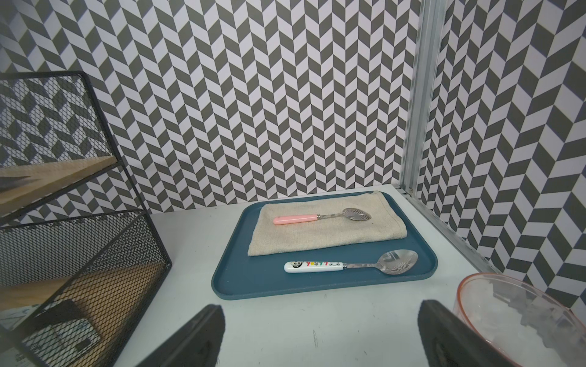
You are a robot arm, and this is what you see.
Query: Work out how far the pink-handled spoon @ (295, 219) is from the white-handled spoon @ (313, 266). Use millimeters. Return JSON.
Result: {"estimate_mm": 112}
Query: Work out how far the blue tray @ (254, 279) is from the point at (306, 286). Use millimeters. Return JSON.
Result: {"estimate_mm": 75}
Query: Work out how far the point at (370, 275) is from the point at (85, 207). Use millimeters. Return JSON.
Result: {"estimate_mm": 635}
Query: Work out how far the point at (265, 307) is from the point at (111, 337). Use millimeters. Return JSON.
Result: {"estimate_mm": 163}
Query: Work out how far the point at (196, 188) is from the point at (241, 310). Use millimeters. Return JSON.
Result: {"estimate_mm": 337}
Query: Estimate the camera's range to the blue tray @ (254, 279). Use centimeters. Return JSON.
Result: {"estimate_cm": 28.8}
